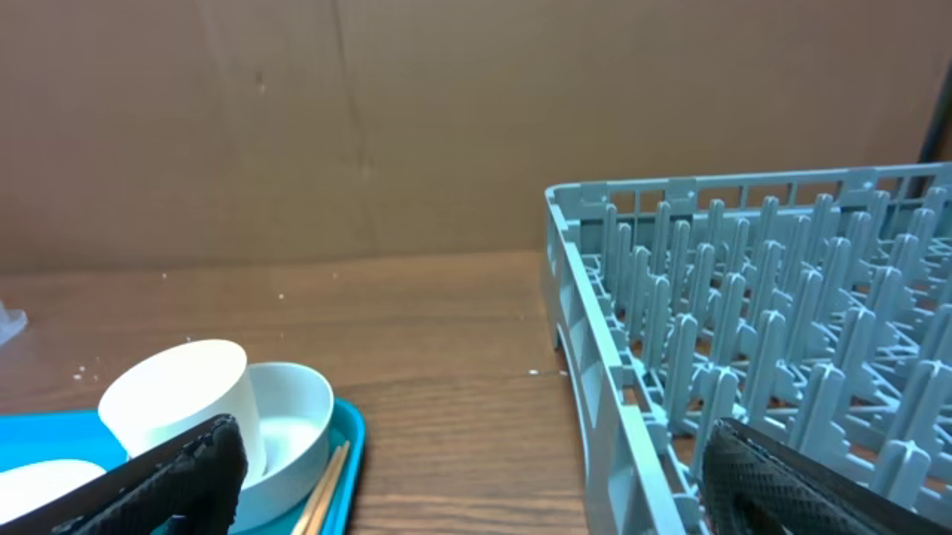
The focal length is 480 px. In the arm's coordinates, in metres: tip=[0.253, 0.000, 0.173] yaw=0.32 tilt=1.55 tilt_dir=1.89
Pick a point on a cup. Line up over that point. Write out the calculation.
Cup: pixel (186, 385)
Going straight down, the gripper lands: below the picture
Gap right in the picture: about -0.169 m
Gap up in the picture: about 0.142 m
Picture right, in the arm's axes = (cos(yaw), sin(yaw)) = (cos(0.32), sin(0.32)) = (0.949, 0.315)
Picture up, in the arm's axes = (-sin(yaw), cos(yaw)) = (-0.315, 0.949)
Move = gap right * picture right + gap up * picture up = -0.169 * (0.949, 0.315) + 0.142 * (-0.315, 0.949) = (-0.205, 0.082) m
New position = tip + move = (0.253, 0.000) + (-0.205, 0.082) = (0.048, 0.082) m
Distance to move = sqrt((-0.205)^2 + 0.082^2) = 0.221 m
Lined up before moving (within 0.02 m)? 0.221 >= 0.02, so no
